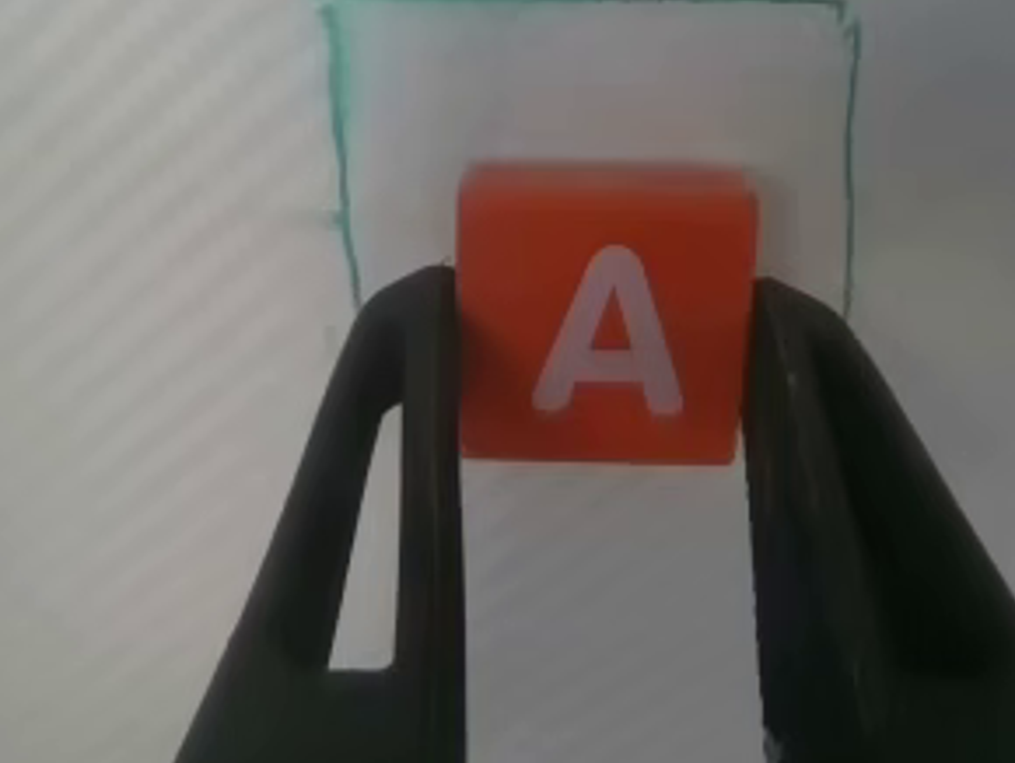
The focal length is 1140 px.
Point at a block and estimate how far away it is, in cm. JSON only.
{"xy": [607, 250], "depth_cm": 11.3}
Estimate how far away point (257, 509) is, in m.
0.14
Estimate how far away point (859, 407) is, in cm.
10.0
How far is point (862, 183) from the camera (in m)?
0.13
